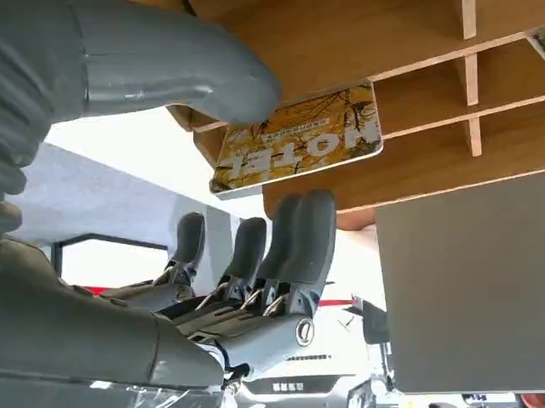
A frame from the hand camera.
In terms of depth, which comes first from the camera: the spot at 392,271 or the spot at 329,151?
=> spot at 329,151
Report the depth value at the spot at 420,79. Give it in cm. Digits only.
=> 14.3
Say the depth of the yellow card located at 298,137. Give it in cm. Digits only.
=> 12.0
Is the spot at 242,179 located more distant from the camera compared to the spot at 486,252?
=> no
